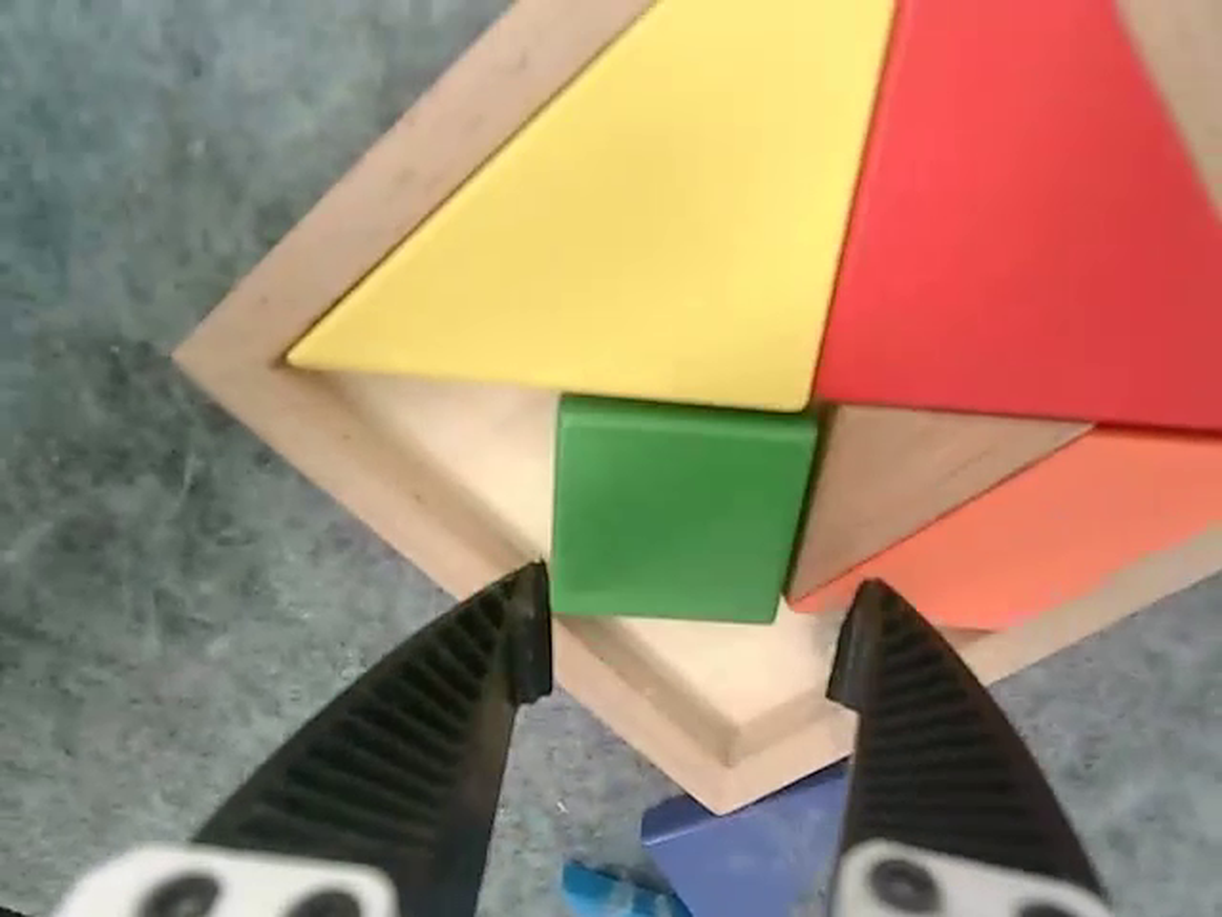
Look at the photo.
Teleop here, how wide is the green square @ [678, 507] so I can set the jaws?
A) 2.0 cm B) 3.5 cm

B

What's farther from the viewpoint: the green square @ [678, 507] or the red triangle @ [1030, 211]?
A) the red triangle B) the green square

B

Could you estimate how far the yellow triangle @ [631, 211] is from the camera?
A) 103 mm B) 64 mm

A

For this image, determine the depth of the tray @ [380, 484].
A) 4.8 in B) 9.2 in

A

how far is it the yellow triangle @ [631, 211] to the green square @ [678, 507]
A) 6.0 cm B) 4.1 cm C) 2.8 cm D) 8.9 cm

B

